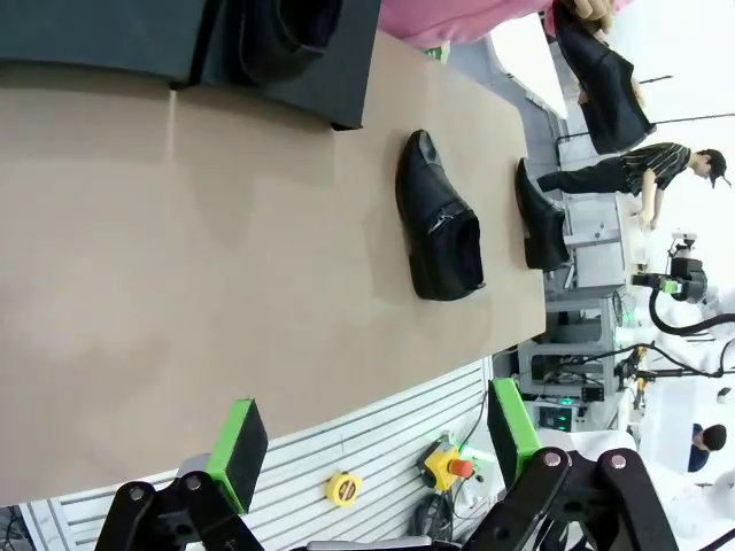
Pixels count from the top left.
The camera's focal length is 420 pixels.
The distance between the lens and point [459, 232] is 23.4 inches.
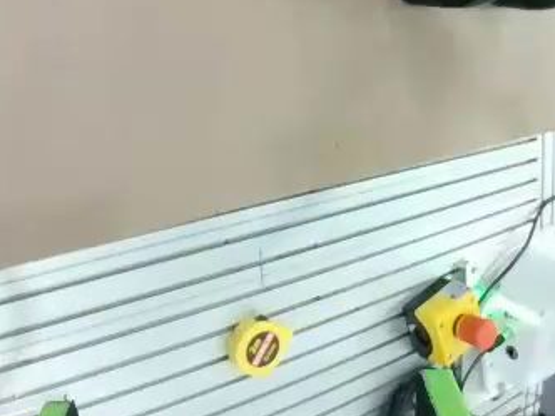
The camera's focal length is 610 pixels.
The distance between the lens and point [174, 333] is 22.6 inches.
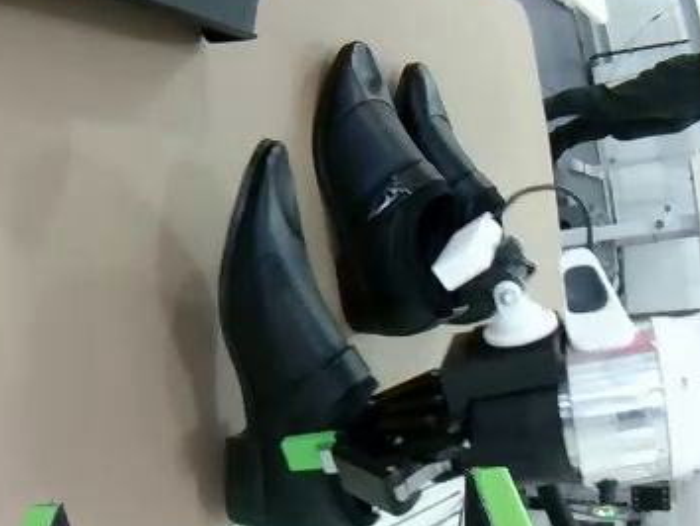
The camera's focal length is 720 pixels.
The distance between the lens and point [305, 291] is 17.9 inches.
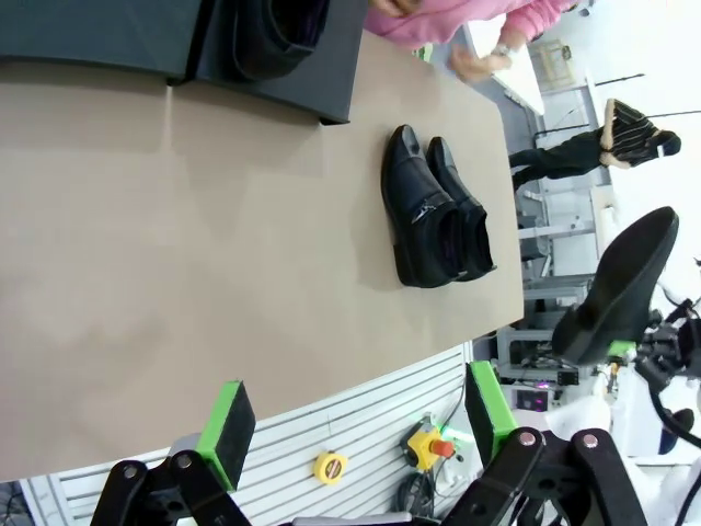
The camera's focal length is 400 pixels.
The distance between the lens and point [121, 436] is 12.9 inches.
